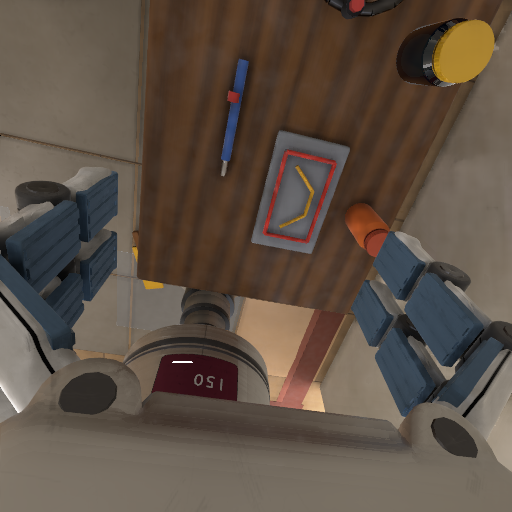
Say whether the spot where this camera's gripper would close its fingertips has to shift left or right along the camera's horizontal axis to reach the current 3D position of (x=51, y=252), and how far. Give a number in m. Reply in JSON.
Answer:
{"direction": "left", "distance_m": 0.055}

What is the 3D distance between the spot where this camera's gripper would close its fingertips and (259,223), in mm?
468

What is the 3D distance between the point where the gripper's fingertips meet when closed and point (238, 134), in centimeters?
44.0

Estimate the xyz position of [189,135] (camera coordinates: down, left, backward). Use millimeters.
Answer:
(-205, 113, -537)

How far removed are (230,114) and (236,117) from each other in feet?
0.035

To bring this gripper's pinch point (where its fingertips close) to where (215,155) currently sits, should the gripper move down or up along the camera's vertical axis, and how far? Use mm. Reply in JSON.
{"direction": "up", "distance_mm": 173}

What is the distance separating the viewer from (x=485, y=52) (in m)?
0.382

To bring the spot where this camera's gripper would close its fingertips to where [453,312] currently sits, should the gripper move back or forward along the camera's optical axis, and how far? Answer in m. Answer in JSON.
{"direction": "back", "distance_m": 0.049}

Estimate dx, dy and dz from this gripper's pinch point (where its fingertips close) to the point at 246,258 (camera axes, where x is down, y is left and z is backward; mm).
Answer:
(9, 17, -516)

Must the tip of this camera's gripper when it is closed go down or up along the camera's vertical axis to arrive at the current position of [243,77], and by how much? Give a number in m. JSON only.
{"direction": "up", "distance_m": 0.270}

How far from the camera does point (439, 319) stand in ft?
0.346

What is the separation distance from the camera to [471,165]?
1157 mm

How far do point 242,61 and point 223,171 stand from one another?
170 millimetres

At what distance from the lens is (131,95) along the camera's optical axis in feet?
3.962

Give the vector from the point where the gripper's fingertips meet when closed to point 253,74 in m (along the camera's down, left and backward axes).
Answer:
(-0.280, 0.001, -0.345)

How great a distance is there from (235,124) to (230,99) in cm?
3.9

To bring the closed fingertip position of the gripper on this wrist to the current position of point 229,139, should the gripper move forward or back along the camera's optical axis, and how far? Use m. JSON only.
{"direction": "forward", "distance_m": 0.378}

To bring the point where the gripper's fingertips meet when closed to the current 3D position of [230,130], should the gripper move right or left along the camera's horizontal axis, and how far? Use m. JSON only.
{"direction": "left", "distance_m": 0.039}

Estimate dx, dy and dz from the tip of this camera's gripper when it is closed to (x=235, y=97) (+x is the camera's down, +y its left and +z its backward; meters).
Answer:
(-0.242, 0.029, -0.340)

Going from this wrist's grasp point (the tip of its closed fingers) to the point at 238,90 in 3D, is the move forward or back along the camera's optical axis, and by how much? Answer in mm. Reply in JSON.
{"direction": "forward", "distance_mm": 341}
